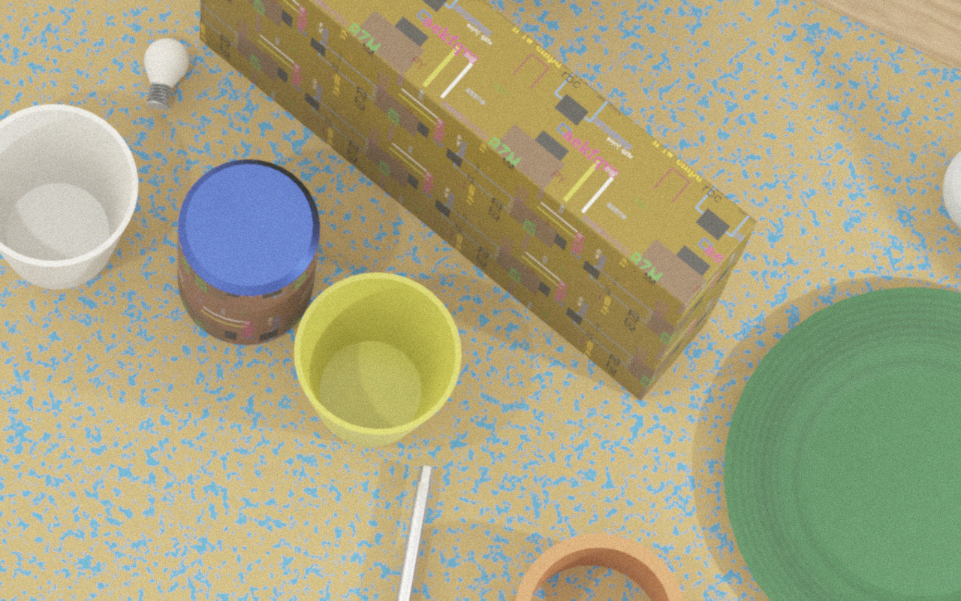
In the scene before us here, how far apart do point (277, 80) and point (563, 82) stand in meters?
0.219

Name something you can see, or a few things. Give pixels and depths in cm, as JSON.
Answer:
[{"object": "bulb", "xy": [164, 70], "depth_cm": 218.5}, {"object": "cup", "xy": [377, 357], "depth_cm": 217.0}]

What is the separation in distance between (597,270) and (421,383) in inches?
6.52

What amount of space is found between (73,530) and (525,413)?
0.253 m

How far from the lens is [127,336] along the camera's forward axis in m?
2.167

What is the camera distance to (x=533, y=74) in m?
2.013

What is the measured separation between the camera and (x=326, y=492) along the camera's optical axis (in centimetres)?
215.2

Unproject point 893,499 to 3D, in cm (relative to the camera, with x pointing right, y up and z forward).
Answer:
(22.5, -10.8, 217.0)

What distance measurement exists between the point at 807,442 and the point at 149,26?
43.0 cm

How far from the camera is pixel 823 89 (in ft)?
7.328

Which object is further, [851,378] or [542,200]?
[851,378]

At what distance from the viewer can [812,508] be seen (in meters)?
2.165

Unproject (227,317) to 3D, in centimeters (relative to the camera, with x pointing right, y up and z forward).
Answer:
(-13.4, -0.9, 211.5)

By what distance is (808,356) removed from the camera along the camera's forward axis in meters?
2.180

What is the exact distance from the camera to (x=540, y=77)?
6.605 feet

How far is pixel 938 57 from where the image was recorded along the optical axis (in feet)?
10.185

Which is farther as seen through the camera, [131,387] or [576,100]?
[131,387]
